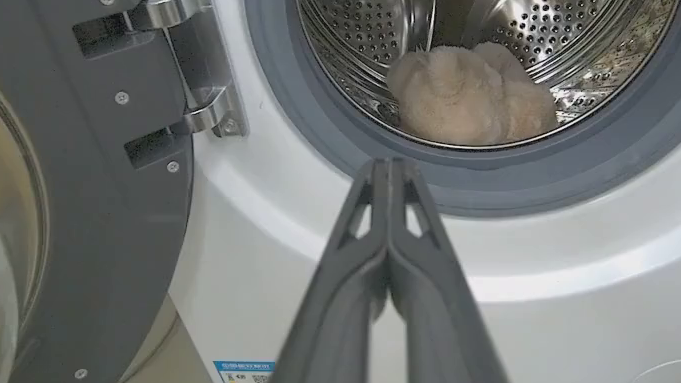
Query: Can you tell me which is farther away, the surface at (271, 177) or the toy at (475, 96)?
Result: The toy at (475, 96).
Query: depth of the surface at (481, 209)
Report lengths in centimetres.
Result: 40.0 cm.
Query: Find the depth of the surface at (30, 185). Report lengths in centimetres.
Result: 28.7 cm.
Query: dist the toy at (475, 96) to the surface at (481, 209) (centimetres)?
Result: 15.4 cm.
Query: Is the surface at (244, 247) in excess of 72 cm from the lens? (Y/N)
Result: N.
